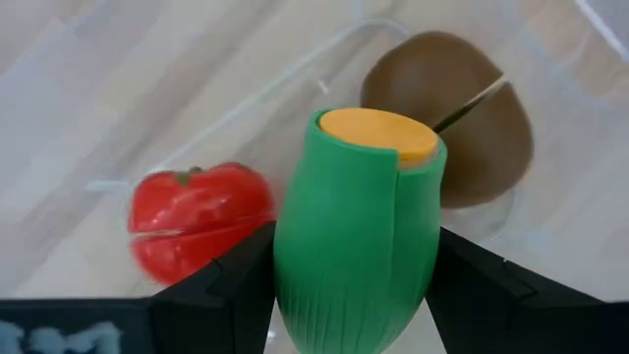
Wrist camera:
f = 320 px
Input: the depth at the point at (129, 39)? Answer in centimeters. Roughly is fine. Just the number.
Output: 16
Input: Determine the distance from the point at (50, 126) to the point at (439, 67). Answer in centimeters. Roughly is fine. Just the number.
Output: 19
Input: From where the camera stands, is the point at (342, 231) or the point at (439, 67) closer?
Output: point at (342, 231)
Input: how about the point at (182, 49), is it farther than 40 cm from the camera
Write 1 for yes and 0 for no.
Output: 0
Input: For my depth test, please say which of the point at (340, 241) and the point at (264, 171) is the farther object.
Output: point at (264, 171)
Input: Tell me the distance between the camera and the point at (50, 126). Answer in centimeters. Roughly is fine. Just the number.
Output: 17
